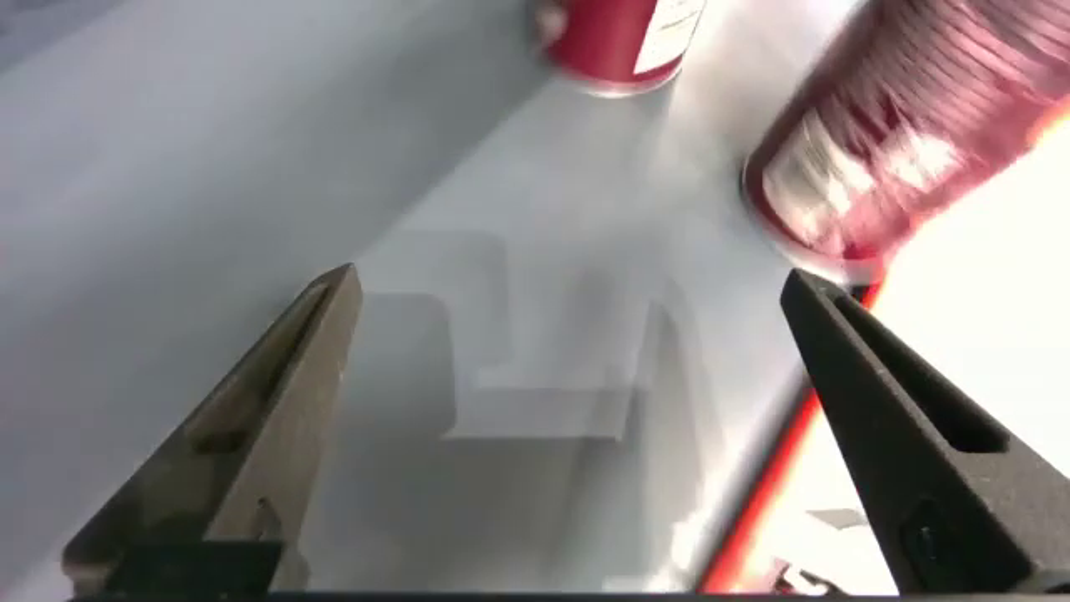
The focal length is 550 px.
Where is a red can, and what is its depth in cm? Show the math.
Location: (619, 42)
Opposite edges: (547, 48), (687, 48)
Apparent span = 687 - 547 = 140 px
True span ≈ 5.6 cm
Distance = focal length × true span / apparent span = 550 × 5.6 / 140 = 22.0 cm
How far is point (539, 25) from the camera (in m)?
0.223
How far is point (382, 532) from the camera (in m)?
0.155
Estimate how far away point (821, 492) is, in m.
0.171
